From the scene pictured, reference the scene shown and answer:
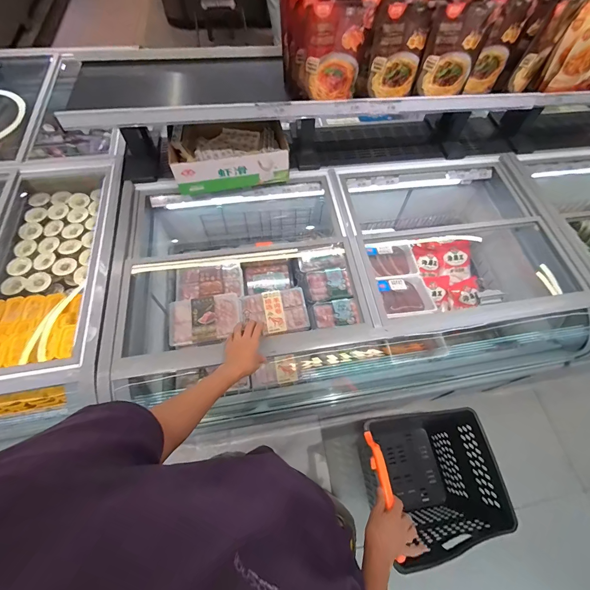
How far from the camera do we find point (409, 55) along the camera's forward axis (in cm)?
81.4

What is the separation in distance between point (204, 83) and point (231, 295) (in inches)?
31.43

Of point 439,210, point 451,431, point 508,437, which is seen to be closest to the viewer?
point 451,431

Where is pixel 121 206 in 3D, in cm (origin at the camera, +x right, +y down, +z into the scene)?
(-55.7, -28.5, 101.2)

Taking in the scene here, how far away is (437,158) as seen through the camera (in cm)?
115.4

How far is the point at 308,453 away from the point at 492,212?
4.541 feet

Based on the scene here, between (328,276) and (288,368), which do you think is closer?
(288,368)

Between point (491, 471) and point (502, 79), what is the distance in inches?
50.75

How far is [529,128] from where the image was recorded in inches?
45.92

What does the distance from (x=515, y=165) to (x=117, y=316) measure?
5.003ft

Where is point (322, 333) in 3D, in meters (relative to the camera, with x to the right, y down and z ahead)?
(0.078, 0.105, 0.832)

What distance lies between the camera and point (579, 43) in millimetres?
839

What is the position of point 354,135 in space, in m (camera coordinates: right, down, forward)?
(0.241, -0.640, 1.205)

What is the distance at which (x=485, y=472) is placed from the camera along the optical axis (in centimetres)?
103.1

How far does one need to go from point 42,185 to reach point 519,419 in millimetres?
2828

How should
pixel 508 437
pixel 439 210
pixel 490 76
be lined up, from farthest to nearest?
pixel 508 437 > pixel 439 210 > pixel 490 76

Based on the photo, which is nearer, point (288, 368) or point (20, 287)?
point (288, 368)

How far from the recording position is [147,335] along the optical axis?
0.919 metres

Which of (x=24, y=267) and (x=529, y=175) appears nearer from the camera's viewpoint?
(x=529, y=175)

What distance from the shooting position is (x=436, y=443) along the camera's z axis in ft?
4.303

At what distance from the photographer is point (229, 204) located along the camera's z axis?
114.3cm

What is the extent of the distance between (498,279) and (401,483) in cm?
95.6

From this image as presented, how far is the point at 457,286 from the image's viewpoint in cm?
126.8
